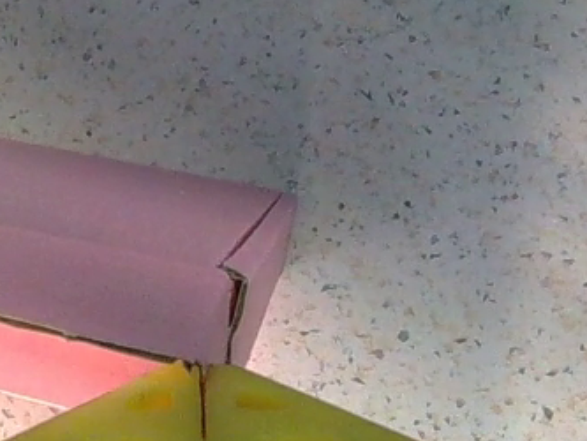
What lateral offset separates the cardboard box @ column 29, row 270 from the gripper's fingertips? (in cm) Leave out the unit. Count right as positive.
-3.0

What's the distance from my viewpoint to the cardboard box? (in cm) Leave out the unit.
11.9

